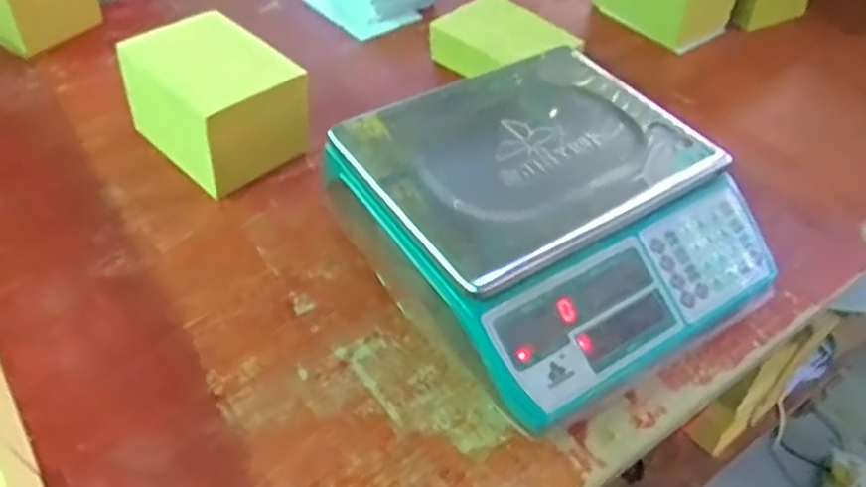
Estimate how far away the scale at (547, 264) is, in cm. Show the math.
Edge pixels: (401, 100), (590, 408)
Real size ~ 32.7 cm
Size in pixels = sqrt((590 - 401)**2 + (408 - 100)**2) = 361 px
Focal length ~ 680 px
Depth = focal length * real size / size in pixels = 680 * 32.7 / 361 = 61.6 cm
